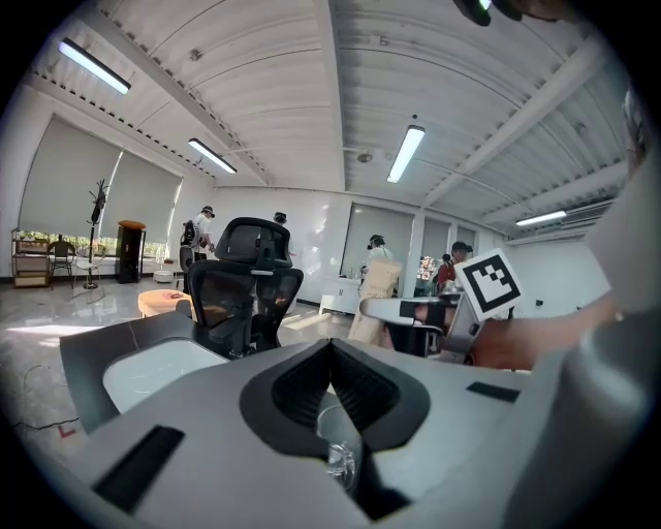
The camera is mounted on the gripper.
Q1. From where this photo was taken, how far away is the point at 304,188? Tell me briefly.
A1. 3.54 m, roughly.

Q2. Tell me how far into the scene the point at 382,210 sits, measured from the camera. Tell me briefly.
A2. About 3.52 m.

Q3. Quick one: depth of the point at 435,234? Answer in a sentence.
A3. Its depth is about 3.43 m.

